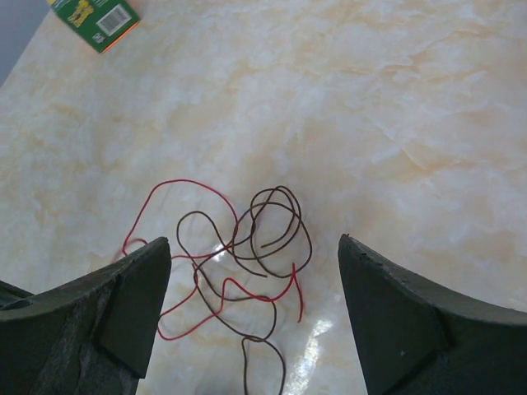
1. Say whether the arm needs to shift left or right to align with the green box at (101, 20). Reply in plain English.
The green box is positioned to the gripper's left.
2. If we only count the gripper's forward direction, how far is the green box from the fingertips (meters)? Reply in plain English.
Counting only the direction the gripper points, the green box is ahead of the jaw tips by 0.334 m.
